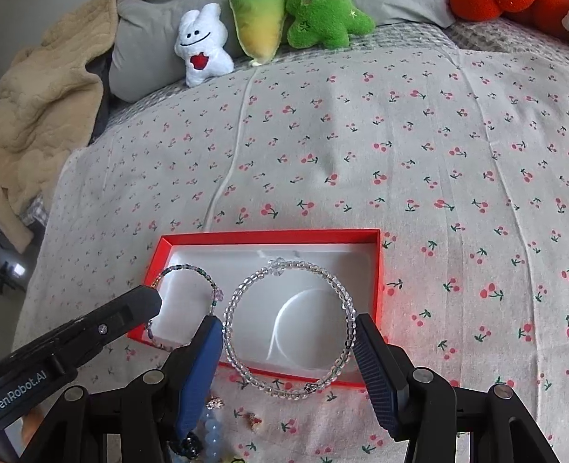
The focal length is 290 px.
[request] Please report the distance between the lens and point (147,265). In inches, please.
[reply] Estimated at 11.5 inches.
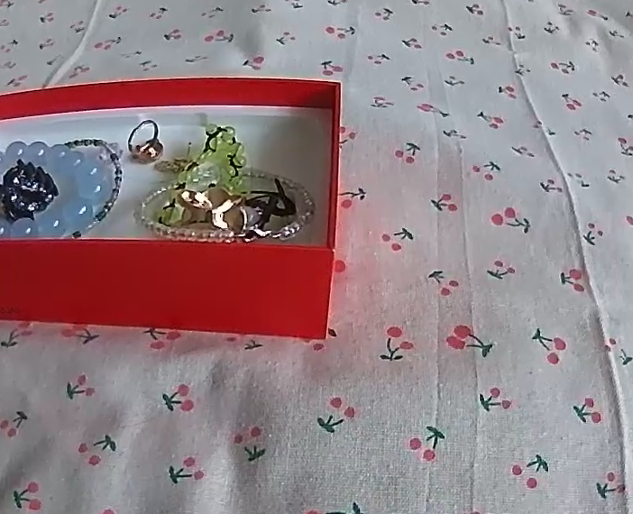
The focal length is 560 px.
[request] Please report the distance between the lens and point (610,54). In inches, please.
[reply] Estimated at 14.2 inches.
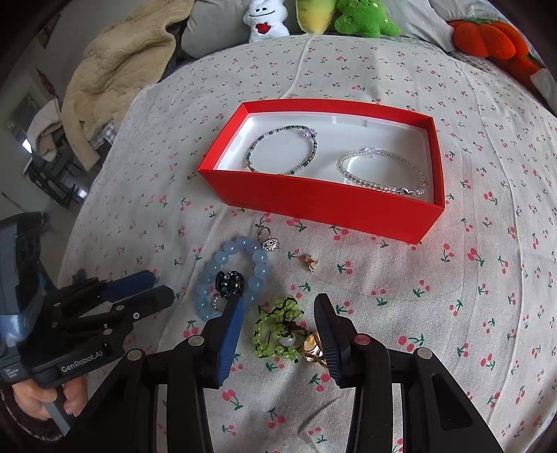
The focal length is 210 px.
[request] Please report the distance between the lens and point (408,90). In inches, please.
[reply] Estimated at 7.7 inches.
